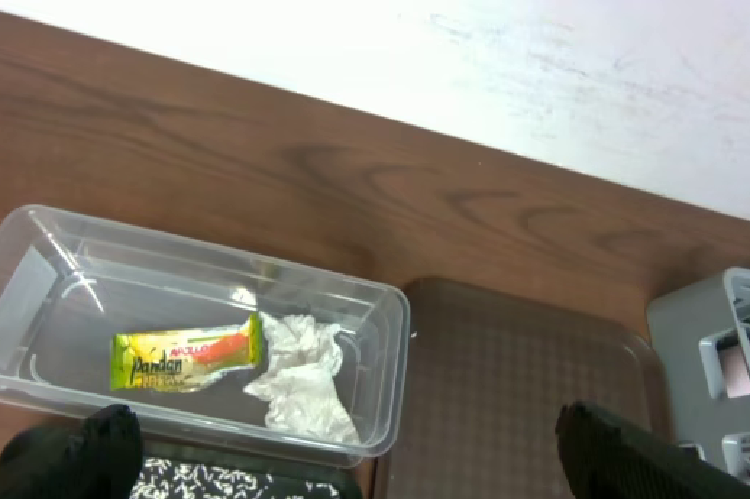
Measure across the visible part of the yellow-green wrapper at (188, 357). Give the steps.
Actual size ≈ 12.8 cm
Edges: (111, 369), (261, 347)
Apparent size = √((261 - 111)² + (369 - 347)²) = 152 px
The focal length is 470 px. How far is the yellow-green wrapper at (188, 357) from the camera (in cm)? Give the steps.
Depth = focal length · actual size / apparent size = 470 · 12.8 / 152 = 39.6 cm
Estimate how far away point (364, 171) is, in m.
0.575
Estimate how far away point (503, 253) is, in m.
0.558
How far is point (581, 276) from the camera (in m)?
0.565
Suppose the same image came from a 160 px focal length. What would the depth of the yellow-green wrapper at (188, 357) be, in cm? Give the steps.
Depth = focal length · actual size / apparent size = 160 · 12.8 / 152 = 13.5 cm
